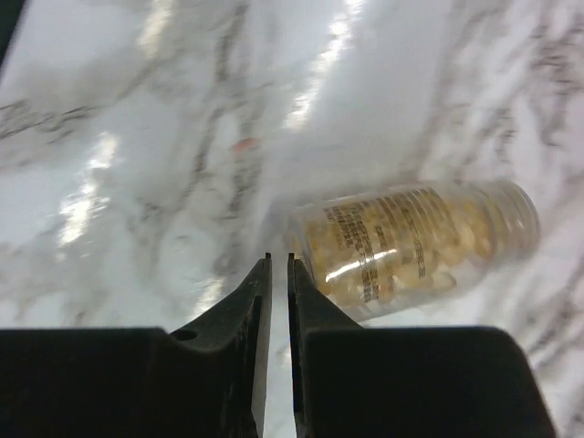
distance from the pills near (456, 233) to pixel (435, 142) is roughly 5.3cm
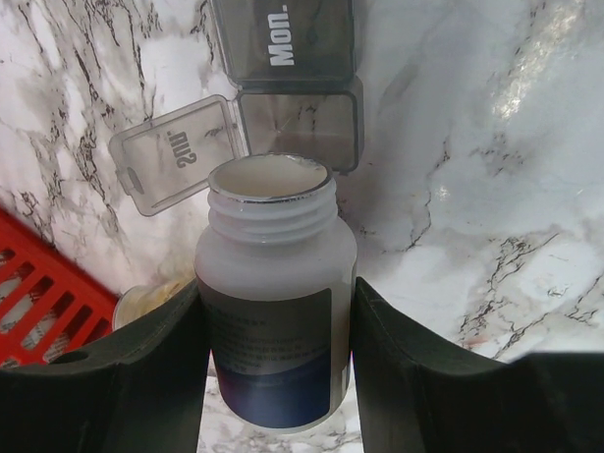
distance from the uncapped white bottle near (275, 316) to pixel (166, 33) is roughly 10.6cm
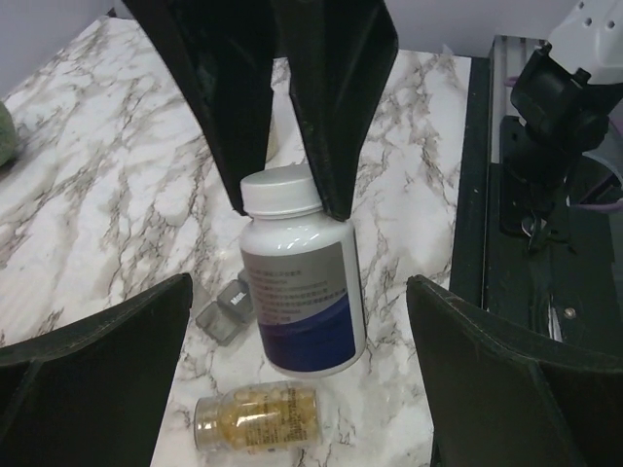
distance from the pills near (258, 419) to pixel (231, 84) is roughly 23.8cm
